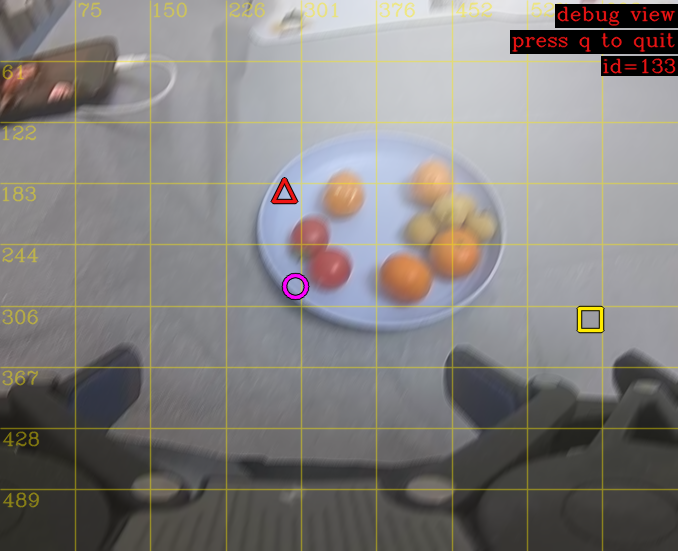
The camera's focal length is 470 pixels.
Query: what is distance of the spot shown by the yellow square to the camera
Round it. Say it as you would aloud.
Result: Thirteen inches.
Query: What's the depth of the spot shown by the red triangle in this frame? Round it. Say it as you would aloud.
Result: Sixteen inches.
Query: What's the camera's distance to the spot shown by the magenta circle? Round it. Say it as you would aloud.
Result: Fourteen inches.
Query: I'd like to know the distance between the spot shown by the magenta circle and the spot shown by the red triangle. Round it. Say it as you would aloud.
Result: Four inches.
